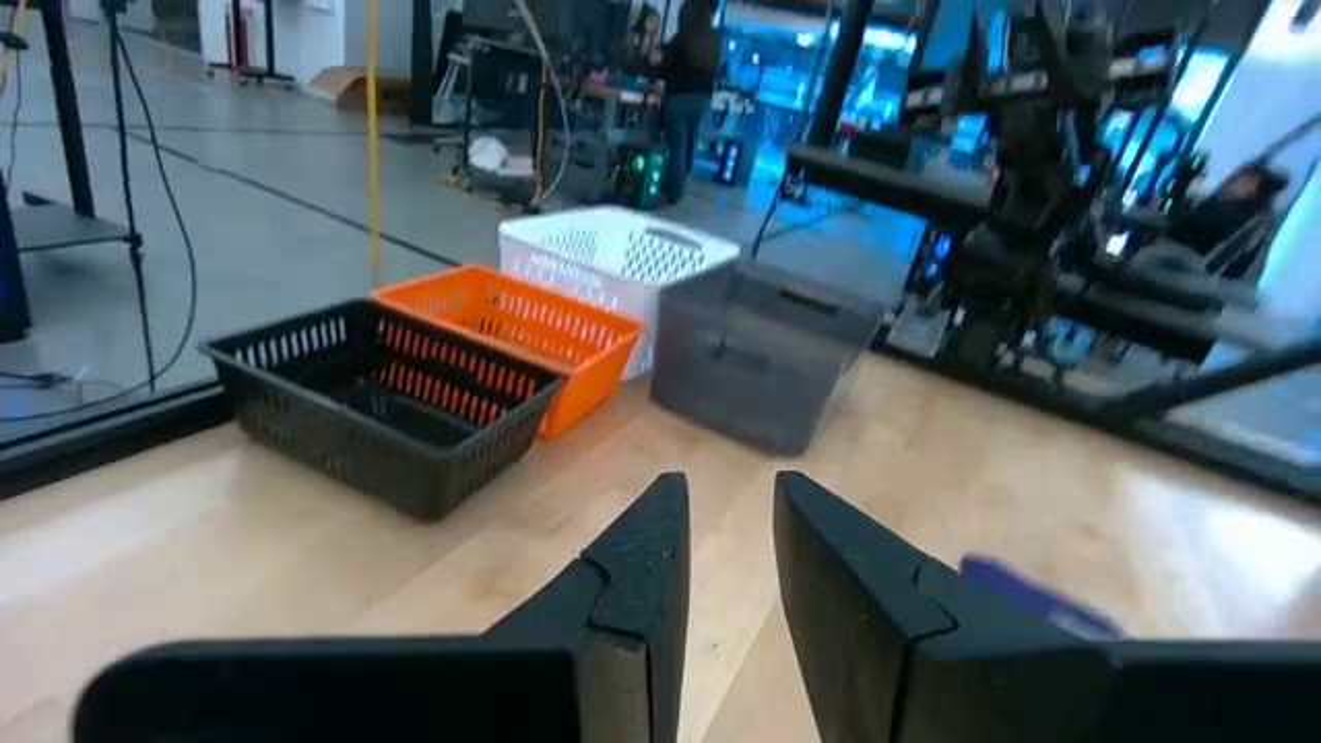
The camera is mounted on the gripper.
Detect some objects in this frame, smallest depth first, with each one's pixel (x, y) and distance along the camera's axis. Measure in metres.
- black plastic basket: [413, 415]; 0.406 m
- gray plastic bin: [758, 356]; 0.432 m
- orange plastic basket: [591, 345]; 0.488 m
- white plastic basket: [614, 259]; 0.666 m
- black computer tower: [15, 312]; 1.863 m
- cardboard box: [345, 87]; 5.795 m

